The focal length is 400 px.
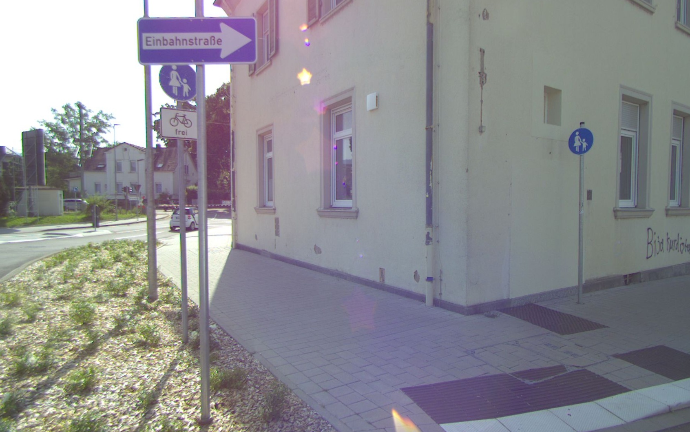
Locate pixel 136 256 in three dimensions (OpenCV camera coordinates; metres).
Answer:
(-6.32, 1.17, 12.27)

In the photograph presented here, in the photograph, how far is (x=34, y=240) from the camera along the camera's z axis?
721 inches

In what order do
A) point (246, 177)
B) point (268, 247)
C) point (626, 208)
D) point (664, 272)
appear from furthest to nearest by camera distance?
1. point (246, 177)
2. point (268, 247)
3. point (664, 272)
4. point (626, 208)

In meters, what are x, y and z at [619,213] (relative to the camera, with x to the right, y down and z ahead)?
(5.49, -0.04, 7.92)

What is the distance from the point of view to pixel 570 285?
22.7 feet

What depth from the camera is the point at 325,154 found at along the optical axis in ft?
29.5

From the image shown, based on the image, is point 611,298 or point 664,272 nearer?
point 611,298

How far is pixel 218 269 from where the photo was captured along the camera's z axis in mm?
9783

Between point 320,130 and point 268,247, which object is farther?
point 268,247

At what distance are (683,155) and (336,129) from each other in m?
8.59

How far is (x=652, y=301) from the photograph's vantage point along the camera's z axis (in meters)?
6.38

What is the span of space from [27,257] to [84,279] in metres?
5.57

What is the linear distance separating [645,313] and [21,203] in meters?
42.1

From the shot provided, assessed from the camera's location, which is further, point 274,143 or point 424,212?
point 274,143

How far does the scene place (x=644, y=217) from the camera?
859 centimetres

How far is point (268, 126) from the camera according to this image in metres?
11.5

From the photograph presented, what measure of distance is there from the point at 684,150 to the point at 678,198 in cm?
113

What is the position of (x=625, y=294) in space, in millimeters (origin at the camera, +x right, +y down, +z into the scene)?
(4910, 1322, 6916)

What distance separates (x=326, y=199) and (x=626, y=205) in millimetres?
6351

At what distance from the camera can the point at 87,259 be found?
10988mm

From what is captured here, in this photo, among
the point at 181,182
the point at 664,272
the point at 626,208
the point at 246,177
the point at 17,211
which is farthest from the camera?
the point at 181,182

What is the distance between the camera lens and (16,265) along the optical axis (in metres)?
9.08

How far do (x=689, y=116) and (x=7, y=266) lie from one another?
55.4 feet
